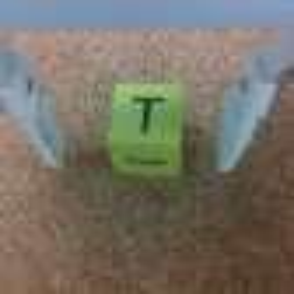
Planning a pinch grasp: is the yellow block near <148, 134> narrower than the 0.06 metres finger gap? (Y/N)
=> Y
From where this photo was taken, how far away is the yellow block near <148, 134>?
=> 0.166 metres from the camera.
